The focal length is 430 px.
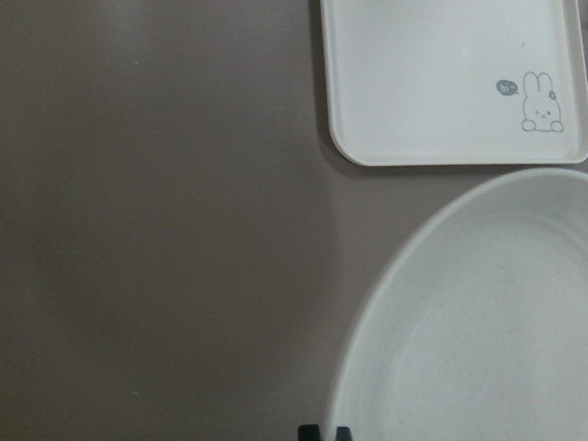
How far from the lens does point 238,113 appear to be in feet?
1.060

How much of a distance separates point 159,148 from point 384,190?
7.28 inches

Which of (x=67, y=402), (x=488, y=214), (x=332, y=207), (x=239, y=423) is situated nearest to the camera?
(x=488, y=214)

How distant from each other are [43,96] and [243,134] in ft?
0.438

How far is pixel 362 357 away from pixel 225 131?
0.209m

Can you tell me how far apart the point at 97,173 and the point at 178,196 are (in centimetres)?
5.4

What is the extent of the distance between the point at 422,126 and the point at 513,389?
0.256m

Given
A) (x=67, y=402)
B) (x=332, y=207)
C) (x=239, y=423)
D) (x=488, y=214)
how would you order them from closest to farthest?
(x=488, y=214)
(x=67, y=402)
(x=239, y=423)
(x=332, y=207)

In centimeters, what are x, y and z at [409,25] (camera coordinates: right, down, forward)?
(10.4, -17.9, 38.6)

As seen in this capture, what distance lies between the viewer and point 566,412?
0.193m

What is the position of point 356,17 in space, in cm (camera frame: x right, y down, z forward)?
(5.3, -17.6, 36.6)

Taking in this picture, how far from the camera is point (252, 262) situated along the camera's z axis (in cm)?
31.9

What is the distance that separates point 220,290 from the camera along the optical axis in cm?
30.9

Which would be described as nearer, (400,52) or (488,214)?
(488,214)

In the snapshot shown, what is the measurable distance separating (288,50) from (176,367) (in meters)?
0.255

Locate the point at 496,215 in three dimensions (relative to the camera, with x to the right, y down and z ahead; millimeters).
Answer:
(87, -3, 184)

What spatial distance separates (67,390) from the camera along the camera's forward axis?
270 mm

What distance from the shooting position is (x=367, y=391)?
16.6 cm

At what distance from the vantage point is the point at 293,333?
327 mm

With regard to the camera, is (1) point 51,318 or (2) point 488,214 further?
(1) point 51,318

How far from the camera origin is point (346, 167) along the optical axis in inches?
13.90

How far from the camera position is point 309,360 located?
1.080 ft
